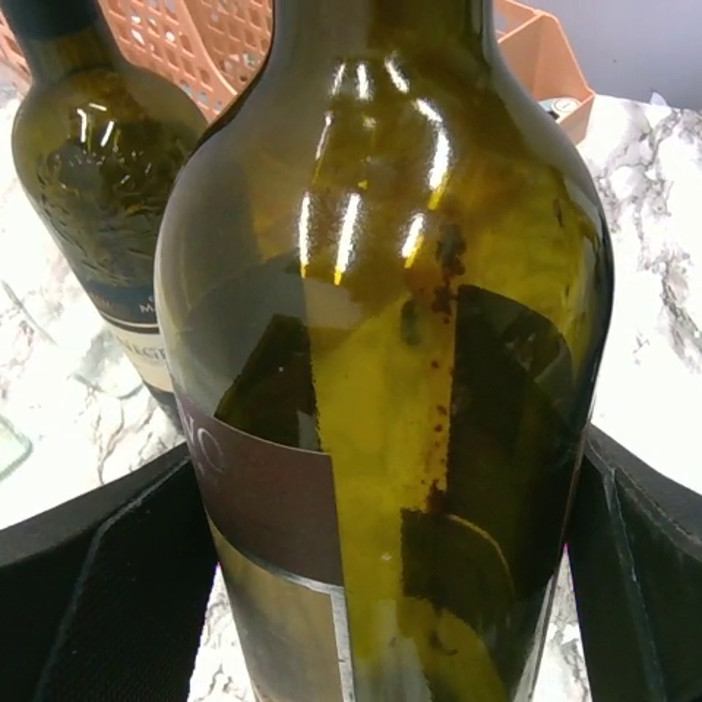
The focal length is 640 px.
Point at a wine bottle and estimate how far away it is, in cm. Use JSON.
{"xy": [383, 278], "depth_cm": 7.7}
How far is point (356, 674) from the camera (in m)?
0.108
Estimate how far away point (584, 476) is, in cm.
12.2
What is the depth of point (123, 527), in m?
0.090
